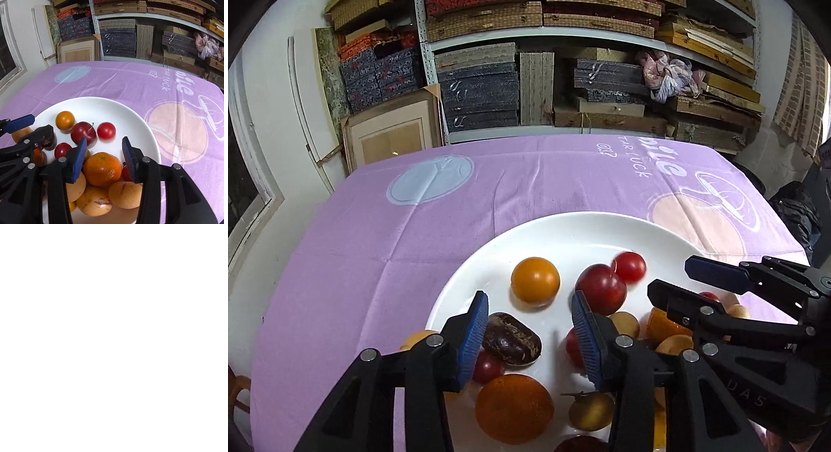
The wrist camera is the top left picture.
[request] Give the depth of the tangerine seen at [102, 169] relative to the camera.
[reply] 10.5 cm
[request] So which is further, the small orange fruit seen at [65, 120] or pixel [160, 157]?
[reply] the small orange fruit seen at [65, 120]
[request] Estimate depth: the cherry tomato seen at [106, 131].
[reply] 16.5 cm
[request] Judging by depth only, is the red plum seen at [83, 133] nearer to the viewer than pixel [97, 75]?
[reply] yes
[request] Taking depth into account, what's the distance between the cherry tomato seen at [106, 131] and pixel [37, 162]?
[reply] 12.9 cm
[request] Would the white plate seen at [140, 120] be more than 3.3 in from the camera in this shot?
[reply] yes
